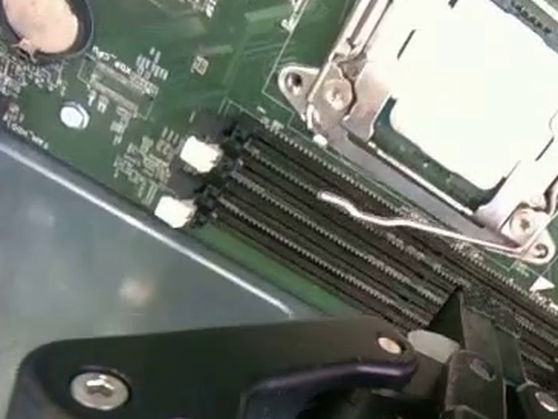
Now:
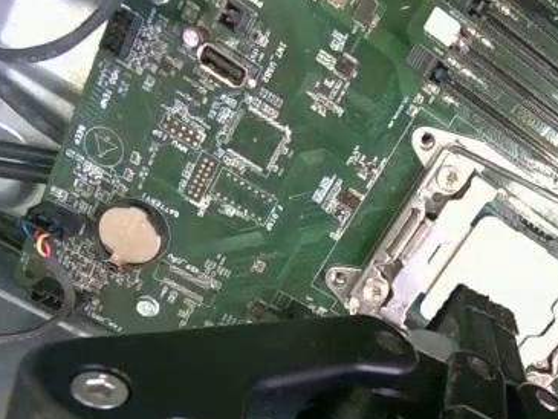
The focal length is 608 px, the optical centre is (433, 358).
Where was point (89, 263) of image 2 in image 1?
[1, 57]
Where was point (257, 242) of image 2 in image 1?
[196, 31]
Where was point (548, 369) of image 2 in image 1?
[544, 207]
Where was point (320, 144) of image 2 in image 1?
out of view
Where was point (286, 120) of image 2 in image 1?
out of view
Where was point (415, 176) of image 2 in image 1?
out of view
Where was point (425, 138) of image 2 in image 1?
out of view
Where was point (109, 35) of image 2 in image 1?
out of view
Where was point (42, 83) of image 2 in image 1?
out of view
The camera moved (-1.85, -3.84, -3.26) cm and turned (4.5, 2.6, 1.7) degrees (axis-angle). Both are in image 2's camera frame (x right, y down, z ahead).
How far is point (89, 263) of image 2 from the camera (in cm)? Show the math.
Match in image 1: (1, 57)
Lens distortion: too large to triangulate
Depth ≈ 21.2 cm
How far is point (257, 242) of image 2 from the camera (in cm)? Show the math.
Match in image 1: (196, 31)
Lens distortion: small
With the camera's turn undone = (196, 31) rotated by (-4.5, -2.6, -1.7) degrees = (164, 92)
Parallax in y = 92 − 242 = -150 px
Pixels from centre = 92 − 358 = -266 px
Depth = (focal length × move down − pixels from centre × move ahead) / parallax = (608 × (-3.84) − (-266) × (-3.26)) / (-150) = (-2334.72 − 867.16) / (-150) = -3201.88 / (-150) = 21.3 cm
